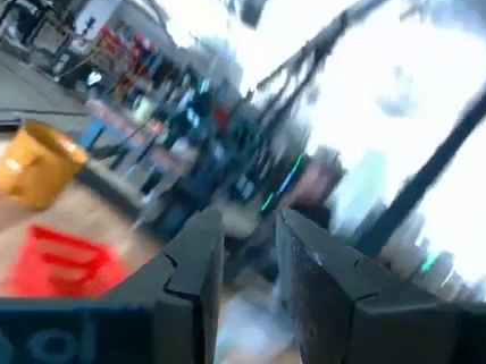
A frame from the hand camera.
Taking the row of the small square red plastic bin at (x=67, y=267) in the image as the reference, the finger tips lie above it.
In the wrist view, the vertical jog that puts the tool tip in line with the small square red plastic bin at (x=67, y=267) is 20.7 centimeters down.
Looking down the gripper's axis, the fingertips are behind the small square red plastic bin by 26.8 centimeters.
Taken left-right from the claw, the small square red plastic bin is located 19.2 centimeters left.
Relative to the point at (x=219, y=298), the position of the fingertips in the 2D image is higher.
